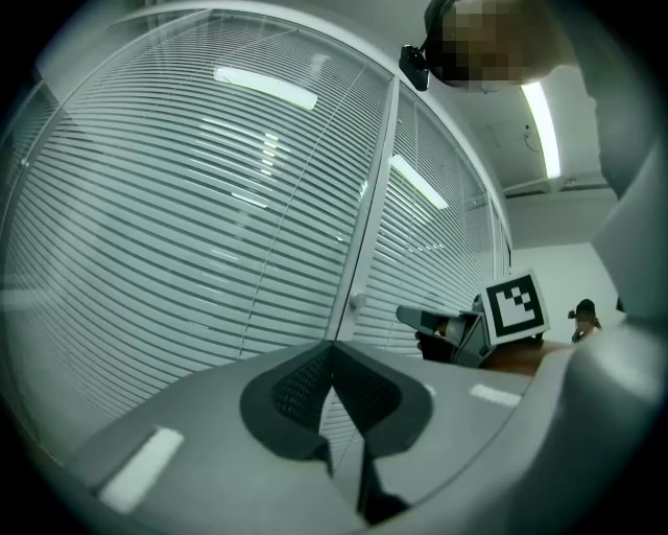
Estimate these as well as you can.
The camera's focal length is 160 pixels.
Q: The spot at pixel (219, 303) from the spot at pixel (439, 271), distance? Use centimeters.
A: Around 62.0 cm.
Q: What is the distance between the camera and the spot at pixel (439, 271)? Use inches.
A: Somewhere near 19.4 in.
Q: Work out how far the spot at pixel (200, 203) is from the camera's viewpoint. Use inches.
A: Looks like 8.4 in.
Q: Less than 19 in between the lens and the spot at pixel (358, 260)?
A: Yep
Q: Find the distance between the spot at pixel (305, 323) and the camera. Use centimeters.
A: Close to 28.6 cm.
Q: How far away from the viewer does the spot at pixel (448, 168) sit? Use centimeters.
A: 61.2 cm, roughly.
